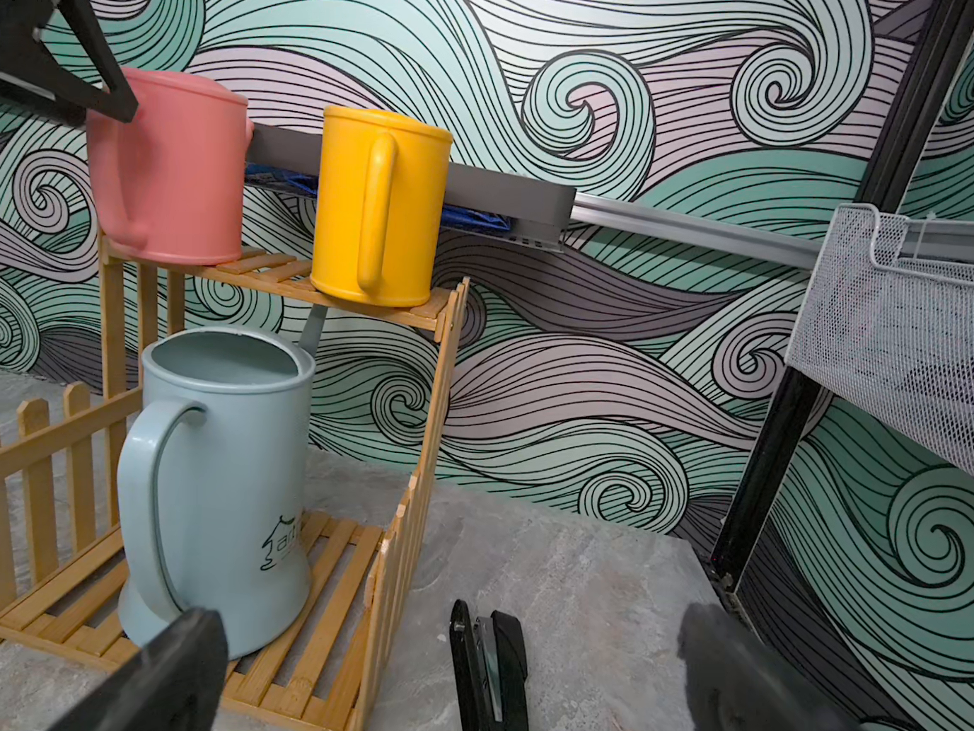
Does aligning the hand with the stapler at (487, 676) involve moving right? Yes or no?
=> Yes
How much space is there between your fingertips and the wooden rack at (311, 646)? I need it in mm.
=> 344 mm
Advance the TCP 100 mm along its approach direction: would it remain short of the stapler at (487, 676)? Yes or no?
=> Yes
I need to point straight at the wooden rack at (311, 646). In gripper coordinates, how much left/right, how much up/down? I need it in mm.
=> Left: 107 mm, down: 273 mm
